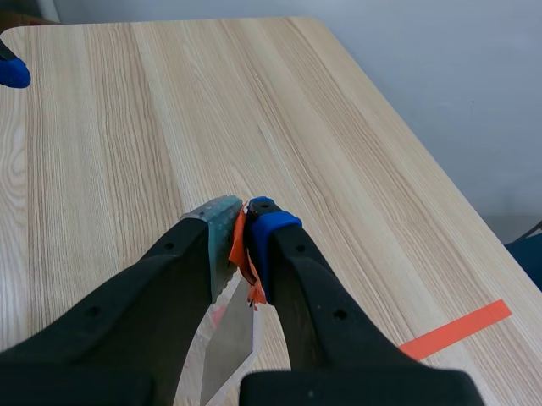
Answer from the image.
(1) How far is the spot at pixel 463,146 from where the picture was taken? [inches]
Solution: Approx. 35.9 in
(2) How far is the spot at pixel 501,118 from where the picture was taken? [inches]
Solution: Approx. 32.4 in
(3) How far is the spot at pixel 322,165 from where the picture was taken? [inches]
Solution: Approx. 18.8 in
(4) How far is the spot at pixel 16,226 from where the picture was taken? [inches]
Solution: Approx. 13.9 in
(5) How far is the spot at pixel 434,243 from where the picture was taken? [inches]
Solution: Approx. 17.1 in
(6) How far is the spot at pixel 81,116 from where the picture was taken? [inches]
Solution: Approx. 17.8 in
